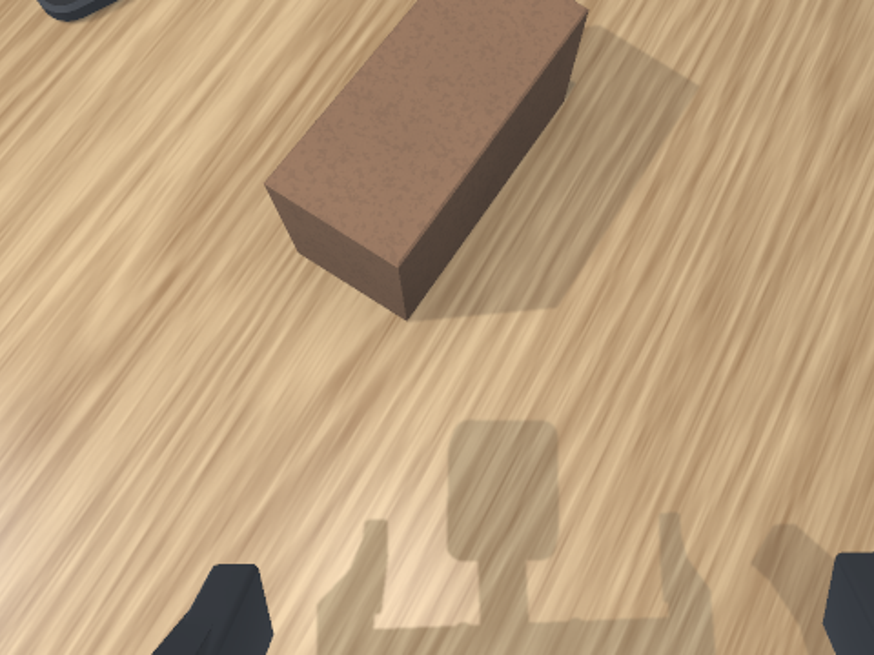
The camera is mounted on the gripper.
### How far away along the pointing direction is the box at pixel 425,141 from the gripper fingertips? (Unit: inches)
5.9 in forward.

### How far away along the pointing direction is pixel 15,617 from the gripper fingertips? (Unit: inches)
3.5 in forward.

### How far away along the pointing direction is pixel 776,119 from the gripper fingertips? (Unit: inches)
9.6 in forward.

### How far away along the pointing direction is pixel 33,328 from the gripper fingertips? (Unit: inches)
5.9 in forward.

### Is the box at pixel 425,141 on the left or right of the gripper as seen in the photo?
Going by the photo, left.

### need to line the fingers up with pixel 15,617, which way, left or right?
Going by the photo, left.

